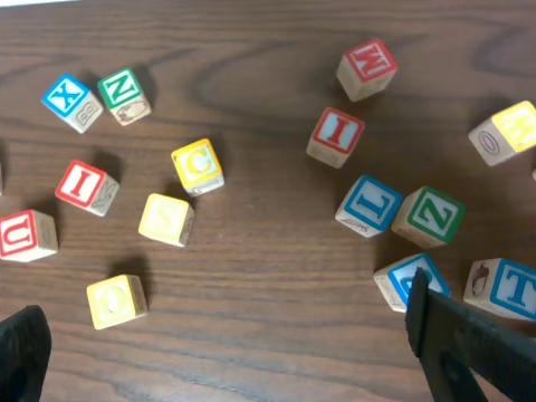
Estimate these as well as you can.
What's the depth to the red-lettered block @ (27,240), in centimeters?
26.2 centimeters.
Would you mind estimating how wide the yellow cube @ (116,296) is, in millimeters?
37 millimeters.
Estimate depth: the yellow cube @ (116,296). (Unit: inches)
9.7 inches.
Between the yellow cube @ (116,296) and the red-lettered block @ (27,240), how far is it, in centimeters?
8.0 centimeters.
